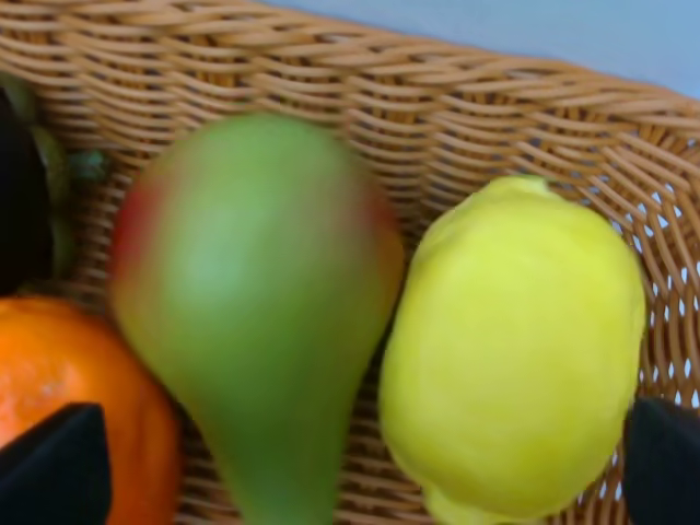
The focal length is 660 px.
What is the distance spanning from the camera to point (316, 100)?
0.17 m

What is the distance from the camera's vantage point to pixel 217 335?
0.14m

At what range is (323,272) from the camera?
0.14 metres

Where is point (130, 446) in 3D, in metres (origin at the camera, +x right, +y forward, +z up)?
(-0.048, 0.146, -0.039)

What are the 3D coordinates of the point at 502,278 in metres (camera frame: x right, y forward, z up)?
(0.034, 0.144, -0.002)

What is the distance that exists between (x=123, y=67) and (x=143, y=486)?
0.10 m

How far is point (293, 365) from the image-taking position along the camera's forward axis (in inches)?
5.71

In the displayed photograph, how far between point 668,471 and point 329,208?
8.4 centimetres

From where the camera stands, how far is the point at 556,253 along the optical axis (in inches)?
5.74

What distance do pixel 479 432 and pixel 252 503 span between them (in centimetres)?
5.9

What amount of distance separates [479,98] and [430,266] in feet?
0.15

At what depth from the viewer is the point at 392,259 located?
0.16m

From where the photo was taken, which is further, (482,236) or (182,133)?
(182,133)

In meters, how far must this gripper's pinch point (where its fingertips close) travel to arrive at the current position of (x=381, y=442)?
0.08

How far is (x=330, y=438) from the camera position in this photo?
0.16 meters

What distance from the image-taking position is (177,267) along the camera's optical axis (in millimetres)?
142

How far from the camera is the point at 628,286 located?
147 millimetres

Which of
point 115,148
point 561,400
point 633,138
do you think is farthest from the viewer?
point 115,148

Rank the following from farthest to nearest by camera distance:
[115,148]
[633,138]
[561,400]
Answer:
[115,148] → [633,138] → [561,400]

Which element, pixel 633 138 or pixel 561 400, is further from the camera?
pixel 633 138

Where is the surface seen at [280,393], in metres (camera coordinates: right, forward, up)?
(-0.015, 0.146, -0.028)

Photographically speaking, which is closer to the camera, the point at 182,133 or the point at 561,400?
the point at 561,400

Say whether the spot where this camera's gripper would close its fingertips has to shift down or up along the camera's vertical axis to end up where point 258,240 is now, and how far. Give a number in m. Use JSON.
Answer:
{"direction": "up", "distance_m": 0.037}

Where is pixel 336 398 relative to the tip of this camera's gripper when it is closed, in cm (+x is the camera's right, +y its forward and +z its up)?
(-0.8, 3.5, 0.0)

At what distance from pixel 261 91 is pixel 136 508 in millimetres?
105

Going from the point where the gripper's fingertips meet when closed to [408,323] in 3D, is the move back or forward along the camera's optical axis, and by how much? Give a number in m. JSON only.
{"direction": "forward", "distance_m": 0.031}

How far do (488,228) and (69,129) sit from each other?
12.3 cm
